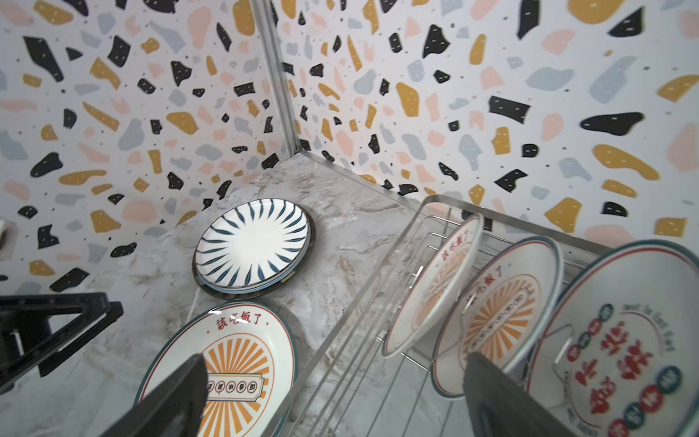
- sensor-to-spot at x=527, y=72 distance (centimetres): 35
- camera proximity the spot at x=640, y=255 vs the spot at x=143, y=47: spot at x=640, y=255
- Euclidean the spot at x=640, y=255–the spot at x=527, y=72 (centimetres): 23
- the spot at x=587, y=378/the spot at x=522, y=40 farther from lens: spot at x=522, y=40
